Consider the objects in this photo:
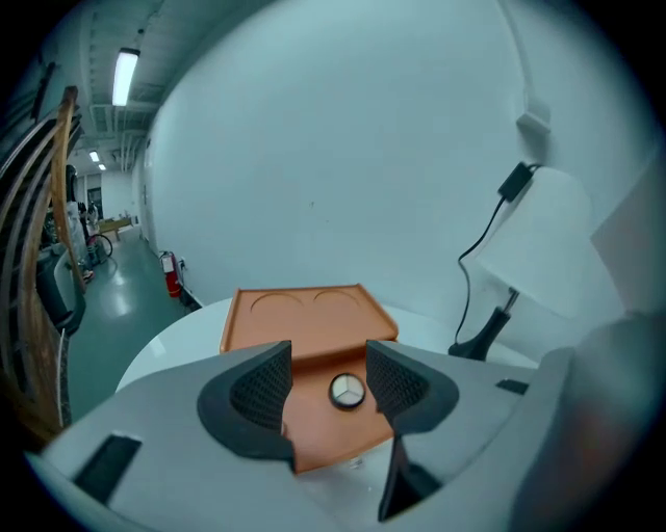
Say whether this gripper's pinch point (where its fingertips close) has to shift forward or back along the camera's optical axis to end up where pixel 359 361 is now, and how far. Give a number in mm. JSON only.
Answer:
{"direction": "forward", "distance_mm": 122}

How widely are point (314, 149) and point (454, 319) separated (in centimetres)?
60.4

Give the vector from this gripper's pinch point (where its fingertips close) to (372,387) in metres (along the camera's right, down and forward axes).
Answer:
(0.018, 0.028, -0.023)

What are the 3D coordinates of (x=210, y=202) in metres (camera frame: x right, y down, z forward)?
(-0.617, -0.319, 0.645)

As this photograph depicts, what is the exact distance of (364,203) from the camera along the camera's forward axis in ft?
1.219

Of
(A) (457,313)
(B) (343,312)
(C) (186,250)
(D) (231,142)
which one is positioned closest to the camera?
(B) (343,312)

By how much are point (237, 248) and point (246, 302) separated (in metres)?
0.509

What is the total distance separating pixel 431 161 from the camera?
278 millimetres

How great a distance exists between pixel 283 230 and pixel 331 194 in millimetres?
202

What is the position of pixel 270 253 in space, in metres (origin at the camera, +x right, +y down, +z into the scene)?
(-0.233, -0.044, 0.558)

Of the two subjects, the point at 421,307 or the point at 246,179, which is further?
the point at 246,179

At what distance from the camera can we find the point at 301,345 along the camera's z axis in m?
0.195

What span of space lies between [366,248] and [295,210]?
0.808 ft

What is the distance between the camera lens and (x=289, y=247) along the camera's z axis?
51.1cm

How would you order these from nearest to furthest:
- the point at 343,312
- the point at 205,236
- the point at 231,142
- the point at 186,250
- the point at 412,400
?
1. the point at 412,400
2. the point at 343,312
3. the point at 231,142
4. the point at 205,236
5. the point at 186,250

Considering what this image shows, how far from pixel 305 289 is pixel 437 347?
0.319 meters

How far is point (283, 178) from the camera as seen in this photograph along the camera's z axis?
441mm

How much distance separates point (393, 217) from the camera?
0.354 m

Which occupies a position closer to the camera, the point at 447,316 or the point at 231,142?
the point at 447,316

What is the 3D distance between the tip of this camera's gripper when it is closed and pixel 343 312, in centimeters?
15.6

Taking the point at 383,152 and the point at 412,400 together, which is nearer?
the point at 412,400

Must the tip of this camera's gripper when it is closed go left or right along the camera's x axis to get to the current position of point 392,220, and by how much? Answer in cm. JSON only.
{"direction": "right", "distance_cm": 13.5}

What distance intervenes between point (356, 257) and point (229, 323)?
331mm

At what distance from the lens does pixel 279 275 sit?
1.872 ft

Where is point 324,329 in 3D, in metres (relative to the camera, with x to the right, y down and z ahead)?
(-0.013, 0.098, 0.225)

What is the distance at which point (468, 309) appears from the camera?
332 millimetres

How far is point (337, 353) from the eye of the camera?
201 millimetres
